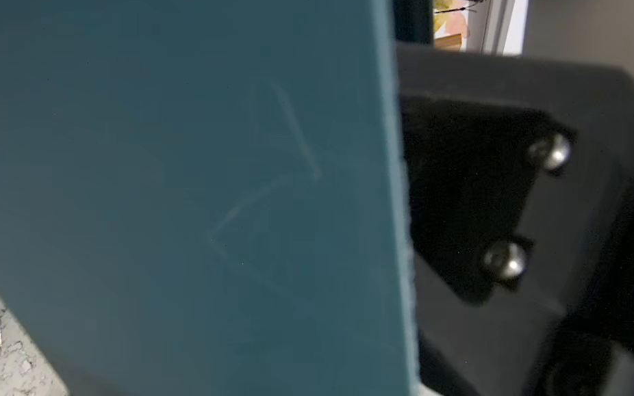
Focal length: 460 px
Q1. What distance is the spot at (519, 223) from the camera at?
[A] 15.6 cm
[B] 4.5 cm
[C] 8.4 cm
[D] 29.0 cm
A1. C

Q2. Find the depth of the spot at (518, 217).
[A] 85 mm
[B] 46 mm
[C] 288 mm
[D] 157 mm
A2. A

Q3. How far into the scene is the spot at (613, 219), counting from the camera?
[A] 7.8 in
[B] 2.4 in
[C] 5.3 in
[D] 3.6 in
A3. D

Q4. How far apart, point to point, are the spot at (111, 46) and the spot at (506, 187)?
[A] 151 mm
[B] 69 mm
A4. B

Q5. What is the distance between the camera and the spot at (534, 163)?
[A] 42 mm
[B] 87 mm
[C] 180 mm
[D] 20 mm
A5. B

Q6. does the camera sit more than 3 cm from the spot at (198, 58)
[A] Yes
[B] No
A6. A

